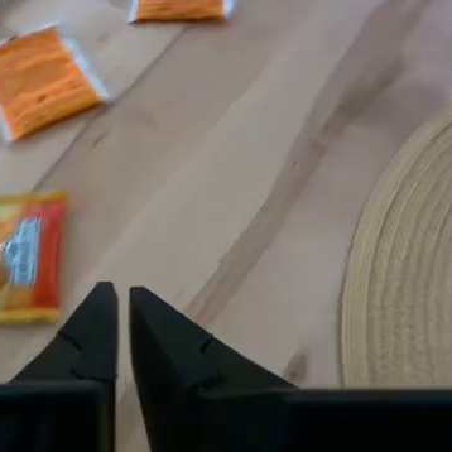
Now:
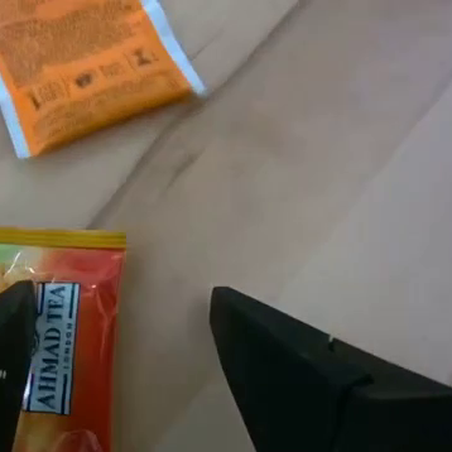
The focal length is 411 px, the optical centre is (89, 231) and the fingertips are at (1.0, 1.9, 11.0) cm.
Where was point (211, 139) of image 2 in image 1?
[114, 125]
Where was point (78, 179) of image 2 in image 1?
[39, 152]
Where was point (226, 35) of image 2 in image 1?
[123, 69]
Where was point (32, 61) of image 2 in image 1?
[12, 91]
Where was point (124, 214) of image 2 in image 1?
[64, 169]
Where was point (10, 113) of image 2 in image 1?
[1, 119]
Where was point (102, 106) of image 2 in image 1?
[52, 111]
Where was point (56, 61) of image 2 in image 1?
[25, 90]
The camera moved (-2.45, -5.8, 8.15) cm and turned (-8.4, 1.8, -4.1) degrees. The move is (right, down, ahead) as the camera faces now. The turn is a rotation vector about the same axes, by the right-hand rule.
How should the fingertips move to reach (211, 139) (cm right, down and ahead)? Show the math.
Same point in image 1: (114, 125)
Lens distortion: small
Without the rotation = (114, 125) rotated by (8.4, -1.8, 4.1) degrees = (112, 60)
Shift in x = 112 - 211 = -99 px
Pixels from centre = 112 - 89 = 23 px
Depth = (focal length × move right - pixels from centre × move ahead) / shift = (411 × (-2.45) - 23 × 8.15) / (-99) = (-1006.95 - 187.45) / (-99) = -1194.4 / (-99) = 12.1 cm
Right of the camera = (x - centre x) × depth / focal length = (211 - 89) × 12.1 / 411 = 3.6 cm
Down from the camera = (y - centre y) × depth / focal length = (139 - 231) × 12.1 / 411 = -2.7 cm
Offset = (right, down, depth) - fingertips = (3.6, -2.7, 12.1) - (1.0, 1.9, 11.0) = (2.6, -4.6, 1.1) cm
Between the fingers? no
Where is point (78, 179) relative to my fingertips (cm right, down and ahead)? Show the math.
Same point in image 1: (39, 152)
Lens distortion: small
Without the rotation = (39, 152) rotated by (8.4, -1.8, 4.1) degrees = (32, 83)
Shift in y = 83 - 179 = -96 px
Pixels from centre = 83 - 231 = -148 px
Depth = (focal length × move down - pixels from centre × move ahead) / shift = (411 × (-5.8) - (-148) × 8.15) / (-96) = (-2383.8 - (-1206.2)) / (-96) = -1177.6 / (-96) = 12.3 cm
Right of the camera = (x - centre x) × depth / focal length = (78 - 89) × 12.3 / 411 = -0.3 cm
Down from the camera = (y - centre y) × depth / focal length = (179 - 231) × 12.3 / 411 = -1.6 cm
Offset = (right, down, depth) - fingertips = (-0.3, -1.6, 12.3) - (1.0, 1.9, 11.0) = (-1.3, -3.5, 1.3) cm
Between the fingers? no
